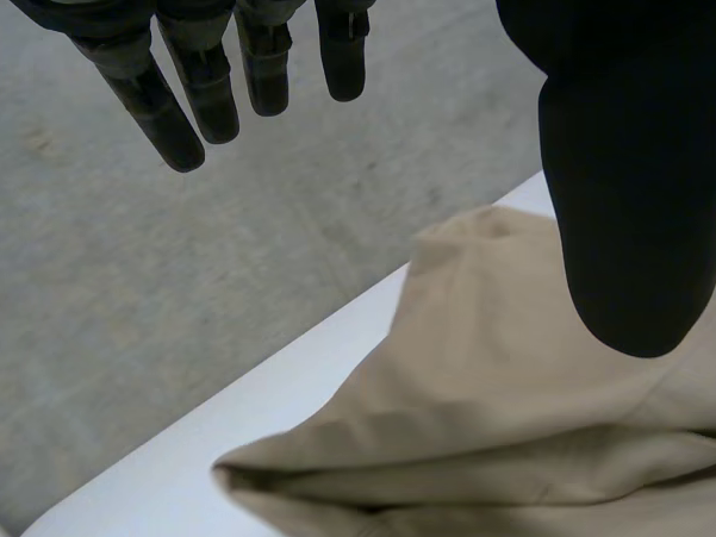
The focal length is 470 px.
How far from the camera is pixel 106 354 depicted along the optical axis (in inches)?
24.46

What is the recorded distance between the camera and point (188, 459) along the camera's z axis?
1.842ft

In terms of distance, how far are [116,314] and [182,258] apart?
113 mm

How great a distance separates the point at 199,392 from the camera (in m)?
0.68

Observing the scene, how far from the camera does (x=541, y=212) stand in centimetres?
67.9

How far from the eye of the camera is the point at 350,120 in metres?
0.72

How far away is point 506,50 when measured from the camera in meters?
0.81

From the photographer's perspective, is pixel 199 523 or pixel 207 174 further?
pixel 207 174

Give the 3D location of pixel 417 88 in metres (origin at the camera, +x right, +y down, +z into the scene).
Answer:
(0.096, -0.291, 0.759)

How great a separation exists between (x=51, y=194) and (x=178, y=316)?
8.52 inches

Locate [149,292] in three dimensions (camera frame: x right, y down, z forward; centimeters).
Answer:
(-28.3, 3.3, 63.3)

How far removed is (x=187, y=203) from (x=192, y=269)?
9.2 cm

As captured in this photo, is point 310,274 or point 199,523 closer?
point 199,523

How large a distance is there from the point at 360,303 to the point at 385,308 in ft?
0.23

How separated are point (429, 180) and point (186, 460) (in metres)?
0.56

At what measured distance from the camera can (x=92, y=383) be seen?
2.027ft

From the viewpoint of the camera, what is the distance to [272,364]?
0.68 m

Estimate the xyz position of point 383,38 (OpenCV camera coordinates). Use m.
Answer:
(0.039, -0.355, 0.725)

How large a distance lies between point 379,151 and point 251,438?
1.526 feet

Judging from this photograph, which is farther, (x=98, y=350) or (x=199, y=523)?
(x=98, y=350)

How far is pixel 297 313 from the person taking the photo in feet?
2.37
